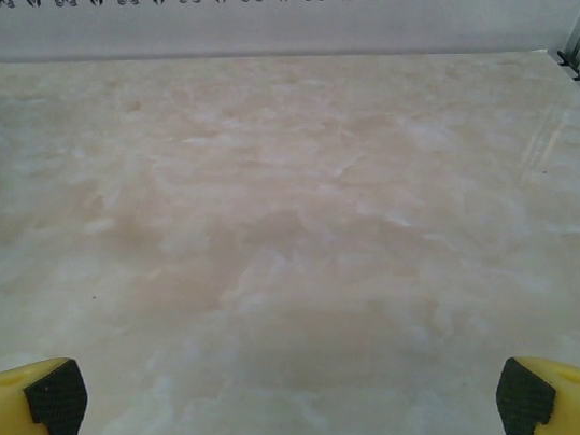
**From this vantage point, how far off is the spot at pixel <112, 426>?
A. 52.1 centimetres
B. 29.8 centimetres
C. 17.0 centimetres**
C. 17.0 centimetres

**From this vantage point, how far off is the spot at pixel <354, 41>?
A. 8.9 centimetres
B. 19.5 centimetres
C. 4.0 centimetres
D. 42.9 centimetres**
D. 42.9 centimetres

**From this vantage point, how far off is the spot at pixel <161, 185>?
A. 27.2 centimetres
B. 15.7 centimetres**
A. 27.2 centimetres

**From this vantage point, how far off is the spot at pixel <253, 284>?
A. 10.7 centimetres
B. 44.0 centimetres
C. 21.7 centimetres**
C. 21.7 centimetres

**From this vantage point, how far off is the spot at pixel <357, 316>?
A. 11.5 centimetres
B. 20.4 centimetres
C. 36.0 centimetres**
B. 20.4 centimetres

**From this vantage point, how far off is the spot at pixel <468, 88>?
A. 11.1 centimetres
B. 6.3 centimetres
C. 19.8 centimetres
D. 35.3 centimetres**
D. 35.3 centimetres

